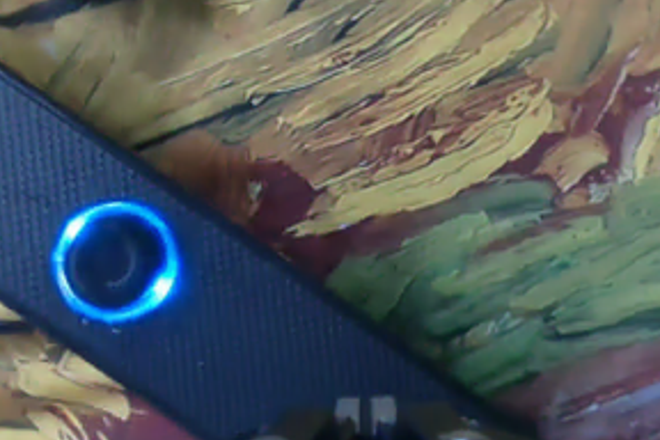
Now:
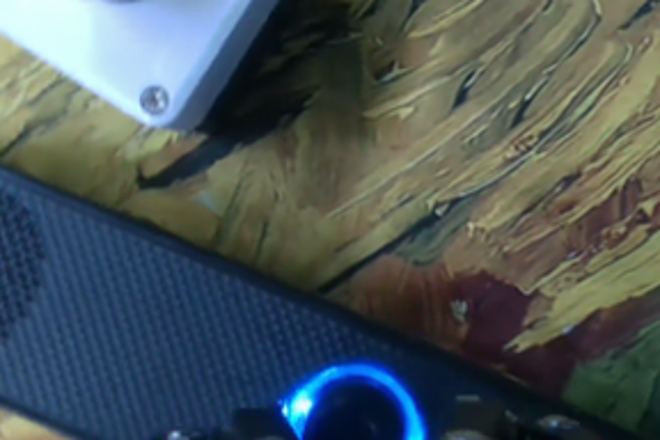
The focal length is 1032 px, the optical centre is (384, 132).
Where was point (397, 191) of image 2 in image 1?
[221, 75]
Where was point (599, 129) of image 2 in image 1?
[409, 60]
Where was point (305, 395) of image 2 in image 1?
[82, 221]
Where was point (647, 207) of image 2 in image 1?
[435, 135]
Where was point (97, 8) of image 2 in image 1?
out of view
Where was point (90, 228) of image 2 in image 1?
out of view
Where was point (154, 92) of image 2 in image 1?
out of view
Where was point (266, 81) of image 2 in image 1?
out of view
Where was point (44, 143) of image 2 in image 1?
out of view
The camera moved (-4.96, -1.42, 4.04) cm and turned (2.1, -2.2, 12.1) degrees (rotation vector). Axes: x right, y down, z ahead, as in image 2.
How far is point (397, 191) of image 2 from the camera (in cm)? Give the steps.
In image 1: (221, 75)
Lens distortion: small
With the camera's turn undone = (221, 75) rotated by (-2.1, 2.2, -12.1) degrees = (257, 144)
Shift in x = 257 - 397 = -140 px
Pixels from centre = 257 - 384 = -127 px
Depth = (focal length × move right - pixels from centre × move ahead) / shift = (1032 × (-4.96) - (-127) × 4.04) / (-140) = (-5118.72 - (-513.08)) / (-140) = -4605.64 / (-140) = 32.9 cm
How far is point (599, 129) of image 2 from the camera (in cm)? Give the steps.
In image 1: (409, 60)
Lens distortion: small
With the camera's turn undone = (409, 60) rotated by (-2.1, 2.2, -12.1) degrees = (437, 90)
Shift in x = 437 - 599 = -162 px
Pixels from centre = 437 - 384 = 53 px
Depth = (focal length × move right - pixels from centre × move ahead) / shift = (1032 × (-4.96) - 53 × 4.04) / (-162) = (-5118.72 - 214.12) / (-162) = -5332.84 / (-162) = 32.9 cm
